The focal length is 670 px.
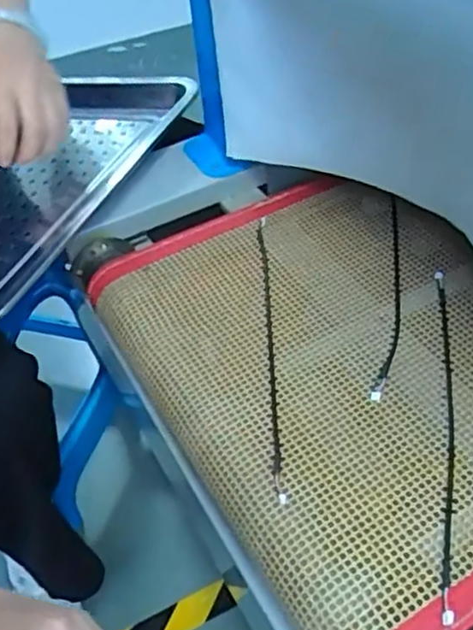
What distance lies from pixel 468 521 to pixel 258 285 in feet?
0.816

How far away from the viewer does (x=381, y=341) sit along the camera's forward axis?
0.517 meters

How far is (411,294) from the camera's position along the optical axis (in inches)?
21.49

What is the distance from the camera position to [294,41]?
0.505 m

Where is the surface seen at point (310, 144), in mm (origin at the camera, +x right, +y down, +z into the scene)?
(65, -148, 571)

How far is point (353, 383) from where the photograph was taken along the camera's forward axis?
0.488 m

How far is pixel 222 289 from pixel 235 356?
0.072 metres

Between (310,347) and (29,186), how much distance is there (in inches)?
13.92

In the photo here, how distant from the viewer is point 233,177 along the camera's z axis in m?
0.654

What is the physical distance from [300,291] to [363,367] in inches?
3.63

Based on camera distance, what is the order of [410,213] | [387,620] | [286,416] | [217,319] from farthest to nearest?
[410,213], [217,319], [286,416], [387,620]

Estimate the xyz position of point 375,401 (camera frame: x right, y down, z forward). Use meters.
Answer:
(0.100, 0.062, 0.475)

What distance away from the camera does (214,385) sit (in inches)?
19.95

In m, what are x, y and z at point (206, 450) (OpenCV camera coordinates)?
(-0.021, 0.095, 0.473)

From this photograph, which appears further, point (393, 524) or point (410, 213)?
point (410, 213)

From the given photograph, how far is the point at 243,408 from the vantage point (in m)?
0.485

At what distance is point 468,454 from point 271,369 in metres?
0.151

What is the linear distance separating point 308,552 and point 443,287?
250mm

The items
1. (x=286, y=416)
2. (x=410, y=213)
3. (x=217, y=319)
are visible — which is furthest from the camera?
(x=410, y=213)

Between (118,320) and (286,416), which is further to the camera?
(118,320)

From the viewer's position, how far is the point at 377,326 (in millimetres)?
526

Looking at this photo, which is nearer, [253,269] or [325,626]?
[325,626]

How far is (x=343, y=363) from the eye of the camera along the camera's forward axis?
504 mm
